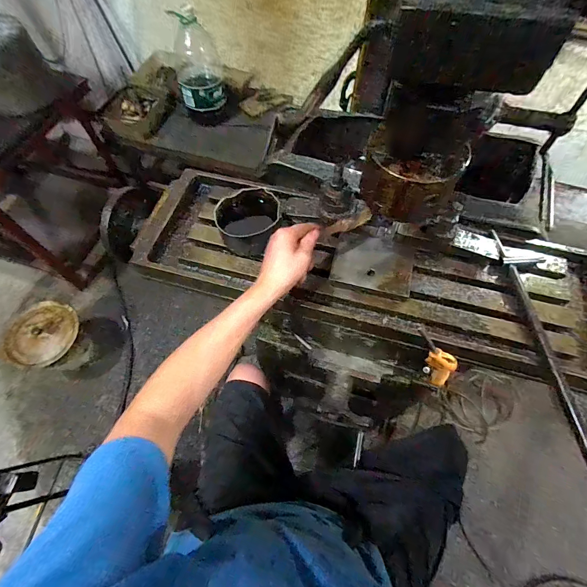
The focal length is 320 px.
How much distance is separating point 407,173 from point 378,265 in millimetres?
174

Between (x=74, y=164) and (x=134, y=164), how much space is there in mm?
323

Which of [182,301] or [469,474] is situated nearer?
[469,474]

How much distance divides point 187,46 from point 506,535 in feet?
6.83

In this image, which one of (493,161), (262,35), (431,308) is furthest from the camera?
(262,35)

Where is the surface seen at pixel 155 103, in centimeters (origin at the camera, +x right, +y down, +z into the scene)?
(-59.9, -82.2, 141.7)

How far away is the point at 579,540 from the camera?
42.79 inches

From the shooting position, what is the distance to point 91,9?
1584 mm

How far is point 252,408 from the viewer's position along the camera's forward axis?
674 mm

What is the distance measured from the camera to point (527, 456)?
1195mm

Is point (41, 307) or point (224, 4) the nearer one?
point (41, 307)

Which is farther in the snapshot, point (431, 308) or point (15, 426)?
point (15, 426)

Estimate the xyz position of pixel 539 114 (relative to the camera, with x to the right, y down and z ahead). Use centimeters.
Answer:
(24.3, -17.6, 32.9)

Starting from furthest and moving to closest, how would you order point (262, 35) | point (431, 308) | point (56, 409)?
point (262, 35) > point (56, 409) > point (431, 308)

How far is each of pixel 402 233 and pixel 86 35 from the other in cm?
200.6

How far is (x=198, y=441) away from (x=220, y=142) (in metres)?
1.30

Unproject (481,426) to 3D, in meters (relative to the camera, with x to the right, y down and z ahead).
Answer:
(0.714, 0.510, 1.221)

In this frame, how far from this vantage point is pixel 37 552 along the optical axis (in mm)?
198

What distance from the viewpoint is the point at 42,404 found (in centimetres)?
129.6

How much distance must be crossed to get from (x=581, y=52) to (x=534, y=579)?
5.979ft

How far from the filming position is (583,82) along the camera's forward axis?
125.3 cm

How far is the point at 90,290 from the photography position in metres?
1.57

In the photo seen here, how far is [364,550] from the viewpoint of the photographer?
473 mm
